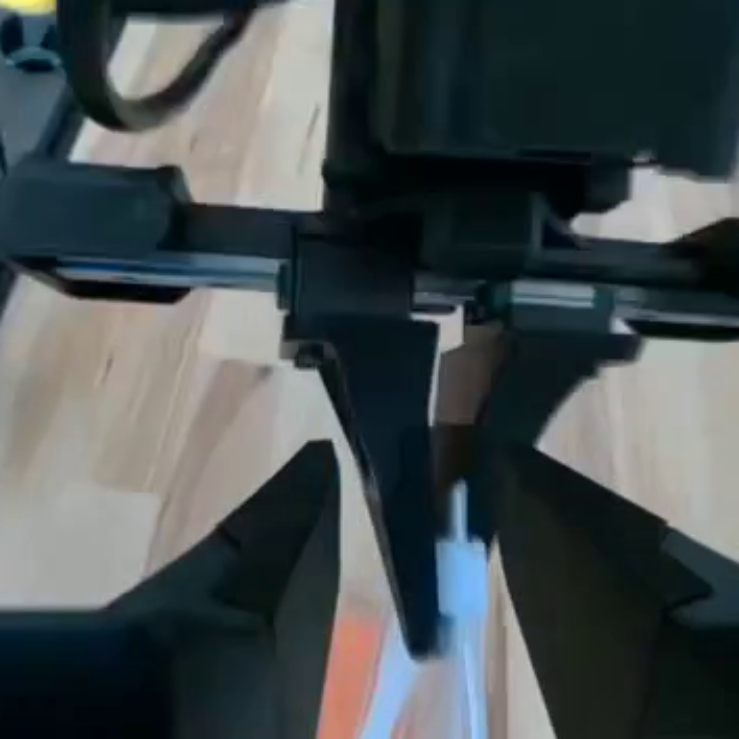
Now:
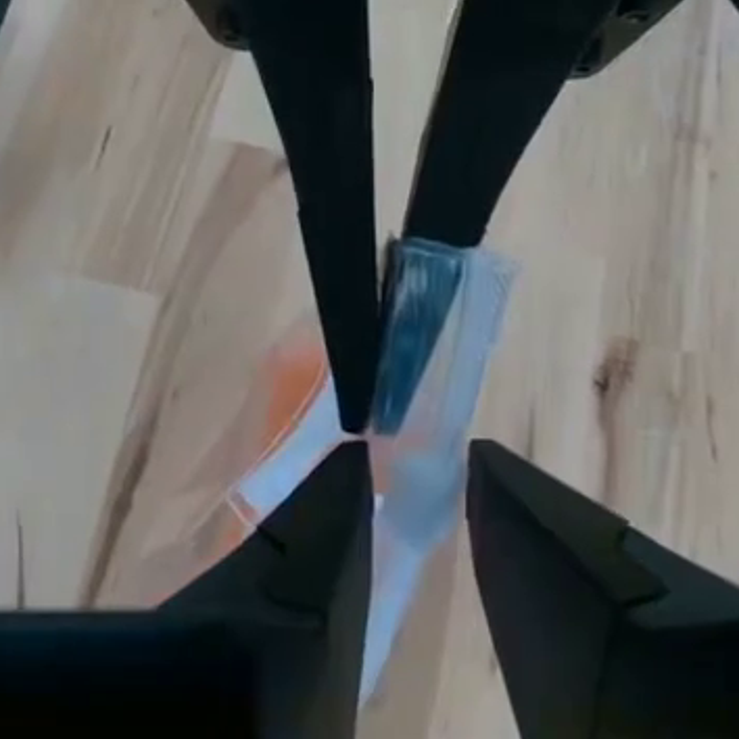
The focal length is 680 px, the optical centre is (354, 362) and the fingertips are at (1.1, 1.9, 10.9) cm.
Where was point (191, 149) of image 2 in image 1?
[184, 364]
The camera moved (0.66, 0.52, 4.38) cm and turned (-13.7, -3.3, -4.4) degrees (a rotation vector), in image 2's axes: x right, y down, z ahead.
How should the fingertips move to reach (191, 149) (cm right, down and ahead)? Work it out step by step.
Match in image 1: (184, 364)
Lens distortion: small
Corrected for the turn = (184, 364) rotated by (13.7, 3.3, 4.4) degrees = (227, 188)
Shift in y = 188 - 149 = 39 px
Pixels from centre = 188 - 362 = -174 px
Depth = (focal length · move down - pixels from centre · move ahead) / shift = (680 · 0.52 - (-174) · 4.38) / 39 = (353.6 - (-762.12)) / 39 = 1115.72 / 39 = 28.6 cm
Right of the camera = (x - centre x) · depth / focal length = (191 - 354) · 28.6 / 680 = -6.9 cm
Down from the camera = (y - centre y) · depth / focal length = (149 - 362) · 28.6 / 680 = -9.0 cm
Offset = (right, down, depth) - fingertips = (-6.9, -9.0, 28.6) - (1.1, 1.9, 10.9) = (-8.0, -10.9, 17.7) cm
Would closing now pinch that exact spot? no
